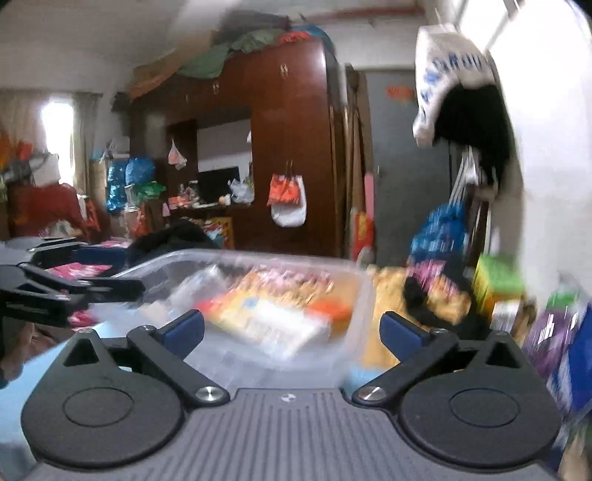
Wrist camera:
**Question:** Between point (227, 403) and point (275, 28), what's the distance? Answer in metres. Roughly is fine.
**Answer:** approx. 3.19 m

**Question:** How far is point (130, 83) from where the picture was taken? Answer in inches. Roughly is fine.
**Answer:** approx. 123 in

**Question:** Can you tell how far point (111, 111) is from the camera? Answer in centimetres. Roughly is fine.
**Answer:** approx. 301 cm

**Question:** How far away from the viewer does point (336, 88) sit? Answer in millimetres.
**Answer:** approx. 2416 mm

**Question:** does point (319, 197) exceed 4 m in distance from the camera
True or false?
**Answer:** false

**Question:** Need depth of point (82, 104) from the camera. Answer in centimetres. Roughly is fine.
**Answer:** approx. 255 cm

